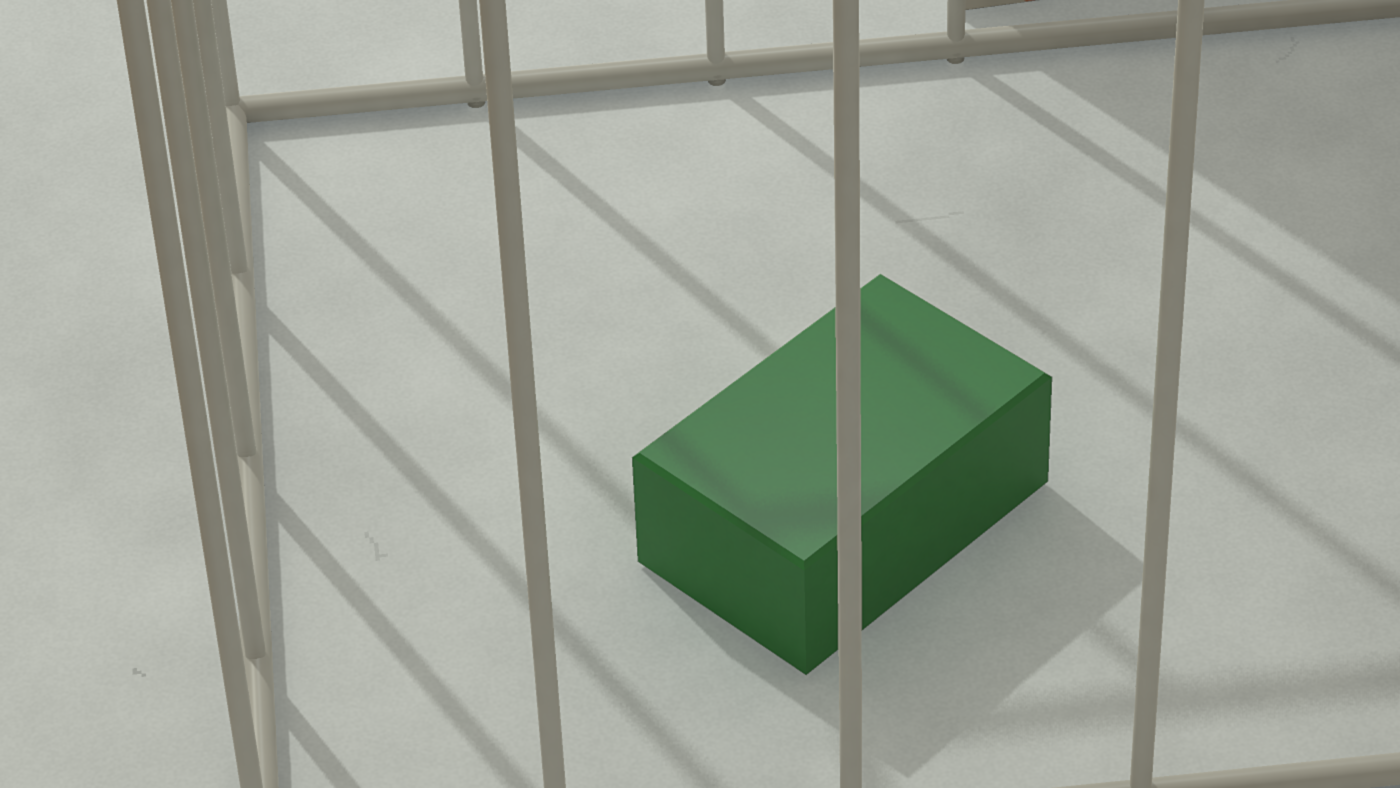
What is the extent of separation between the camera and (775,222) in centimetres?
76.4

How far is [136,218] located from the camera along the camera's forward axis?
77.0 centimetres

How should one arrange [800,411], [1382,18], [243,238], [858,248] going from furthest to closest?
[1382,18] → [243,238] → [800,411] → [858,248]

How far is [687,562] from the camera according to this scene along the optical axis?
2.262 feet

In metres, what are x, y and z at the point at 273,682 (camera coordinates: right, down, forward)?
(-0.069, 0.047, 0.680)

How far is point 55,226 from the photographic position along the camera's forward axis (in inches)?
30.28

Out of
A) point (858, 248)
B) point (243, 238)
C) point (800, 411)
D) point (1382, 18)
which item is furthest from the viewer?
point (1382, 18)

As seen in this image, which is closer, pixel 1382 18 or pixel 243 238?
pixel 243 238

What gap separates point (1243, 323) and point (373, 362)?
0.153 m

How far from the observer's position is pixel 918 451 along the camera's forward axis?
2.238ft

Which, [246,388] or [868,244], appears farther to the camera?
[868,244]

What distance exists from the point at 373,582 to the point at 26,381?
0.268 feet

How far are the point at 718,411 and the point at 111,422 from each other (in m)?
0.113

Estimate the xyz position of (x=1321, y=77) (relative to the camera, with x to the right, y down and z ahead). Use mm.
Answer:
(116, -59, 789)

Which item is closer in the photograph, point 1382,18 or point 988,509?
point 988,509

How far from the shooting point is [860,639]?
2.051ft

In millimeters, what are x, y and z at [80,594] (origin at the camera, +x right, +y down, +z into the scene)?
(-103, 33, 701)

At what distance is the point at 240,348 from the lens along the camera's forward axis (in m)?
0.699

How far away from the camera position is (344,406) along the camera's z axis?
732 millimetres

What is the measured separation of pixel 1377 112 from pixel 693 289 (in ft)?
0.442

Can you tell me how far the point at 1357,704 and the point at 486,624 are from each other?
0.142 m

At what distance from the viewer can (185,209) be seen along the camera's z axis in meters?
0.615

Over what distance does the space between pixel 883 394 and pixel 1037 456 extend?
0.031 metres
